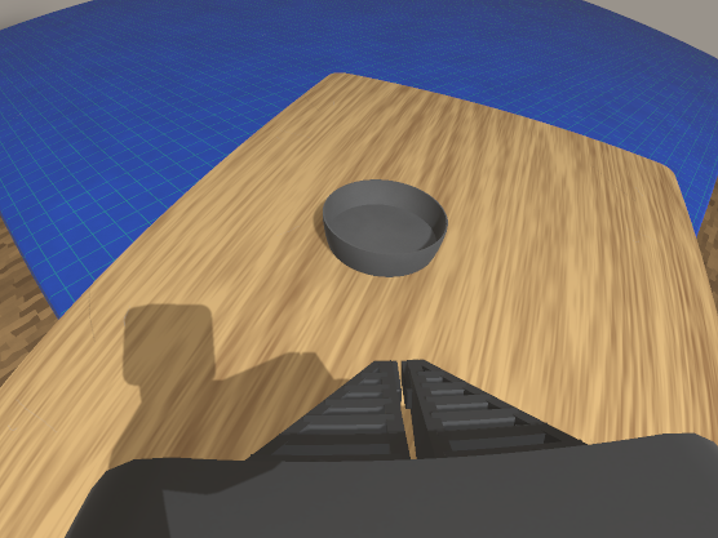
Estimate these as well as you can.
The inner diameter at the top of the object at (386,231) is 7.8 cm.
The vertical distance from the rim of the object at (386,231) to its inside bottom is 1.8 cm.
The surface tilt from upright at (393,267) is 11 degrees.
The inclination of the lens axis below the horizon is 42 degrees.
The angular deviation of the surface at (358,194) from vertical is 10 degrees.
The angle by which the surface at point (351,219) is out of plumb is 90 degrees.
